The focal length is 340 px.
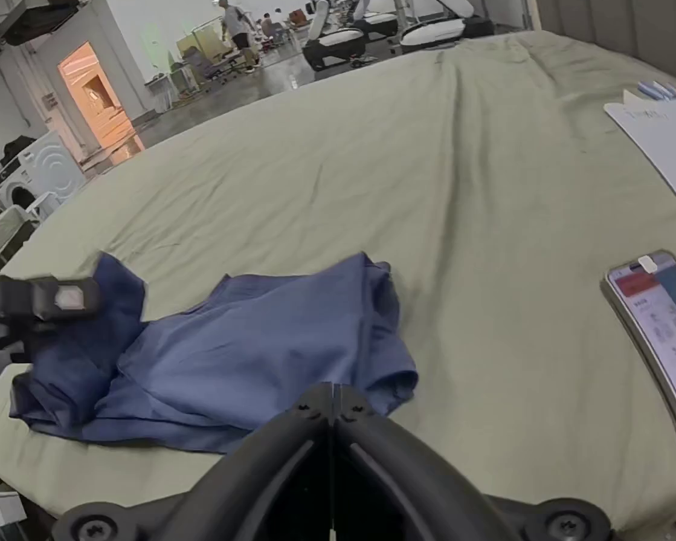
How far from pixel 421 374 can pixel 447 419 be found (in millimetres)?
36

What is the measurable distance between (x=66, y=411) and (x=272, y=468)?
27.0 cm

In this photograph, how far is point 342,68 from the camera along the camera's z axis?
10.809 feet

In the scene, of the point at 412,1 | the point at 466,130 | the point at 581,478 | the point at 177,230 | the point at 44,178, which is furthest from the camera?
the point at 412,1

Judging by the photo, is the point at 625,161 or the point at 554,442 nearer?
the point at 554,442

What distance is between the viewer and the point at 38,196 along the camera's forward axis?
201.2 cm

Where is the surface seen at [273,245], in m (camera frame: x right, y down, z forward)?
(-0.069, -0.027, 0.368)

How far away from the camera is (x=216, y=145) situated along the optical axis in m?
0.757

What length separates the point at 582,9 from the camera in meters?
0.535

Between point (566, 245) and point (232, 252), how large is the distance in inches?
13.34

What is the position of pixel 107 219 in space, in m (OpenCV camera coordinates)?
(-0.517, -0.106, 0.654)

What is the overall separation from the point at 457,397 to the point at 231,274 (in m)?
0.256

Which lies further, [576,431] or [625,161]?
[625,161]

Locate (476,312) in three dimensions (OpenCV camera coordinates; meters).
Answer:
(0.098, 0.031, 0.231)

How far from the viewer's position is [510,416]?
173 mm

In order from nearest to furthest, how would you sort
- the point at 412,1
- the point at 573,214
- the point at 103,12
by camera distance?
the point at 573,214 → the point at 412,1 → the point at 103,12

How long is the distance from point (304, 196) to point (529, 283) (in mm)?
288

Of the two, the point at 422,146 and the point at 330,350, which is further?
the point at 422,146

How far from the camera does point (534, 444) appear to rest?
156 millimetres

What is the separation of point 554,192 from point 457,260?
0.131m

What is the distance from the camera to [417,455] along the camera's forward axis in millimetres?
76

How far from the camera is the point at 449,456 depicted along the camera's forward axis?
170mm

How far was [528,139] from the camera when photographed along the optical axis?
36.1 centimetres
